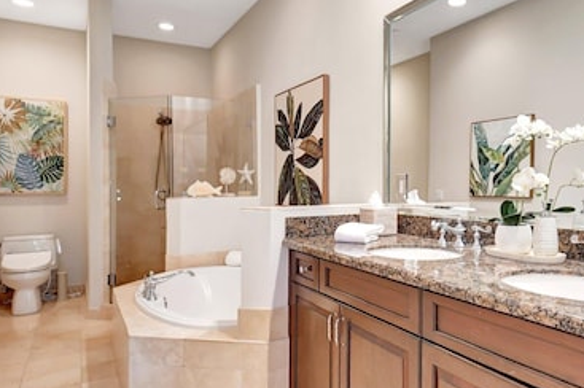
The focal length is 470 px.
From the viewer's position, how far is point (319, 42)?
307 cm

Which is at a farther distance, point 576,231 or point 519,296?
point 576,231

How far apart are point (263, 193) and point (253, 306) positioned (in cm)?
200

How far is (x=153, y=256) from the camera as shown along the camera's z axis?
430 centimetres

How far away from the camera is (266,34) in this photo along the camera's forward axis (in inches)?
155

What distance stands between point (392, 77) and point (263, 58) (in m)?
1.93

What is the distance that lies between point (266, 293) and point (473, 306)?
1241mm

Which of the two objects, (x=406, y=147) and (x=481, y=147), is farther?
(x=406, y=147)

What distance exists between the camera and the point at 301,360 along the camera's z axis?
82.1 inches

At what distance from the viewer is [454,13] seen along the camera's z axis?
1927 mm

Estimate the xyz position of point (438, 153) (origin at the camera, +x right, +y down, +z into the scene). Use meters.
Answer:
(0.66, -0.18, 2.03)

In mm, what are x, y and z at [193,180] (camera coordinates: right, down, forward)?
(-829, -116, 4385)

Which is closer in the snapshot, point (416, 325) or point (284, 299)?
point (416, 325)

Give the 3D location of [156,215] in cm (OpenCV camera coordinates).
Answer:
(-112, 19, 434)

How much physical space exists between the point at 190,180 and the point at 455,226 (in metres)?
2.93

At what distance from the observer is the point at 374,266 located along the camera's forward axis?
148 cm

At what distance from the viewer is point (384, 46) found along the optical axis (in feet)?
7.79

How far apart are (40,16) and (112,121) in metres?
1.37

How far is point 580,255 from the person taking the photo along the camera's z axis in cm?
139

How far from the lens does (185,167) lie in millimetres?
4416

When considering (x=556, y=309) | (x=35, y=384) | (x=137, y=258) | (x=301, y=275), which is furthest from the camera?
(x=137, y=258)

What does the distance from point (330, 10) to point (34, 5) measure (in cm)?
303

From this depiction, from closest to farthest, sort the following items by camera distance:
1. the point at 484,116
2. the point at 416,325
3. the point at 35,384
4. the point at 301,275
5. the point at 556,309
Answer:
the point at 556,309
the point at 416,325
the point at 484,116
the point at 301,275
the point at 35,384
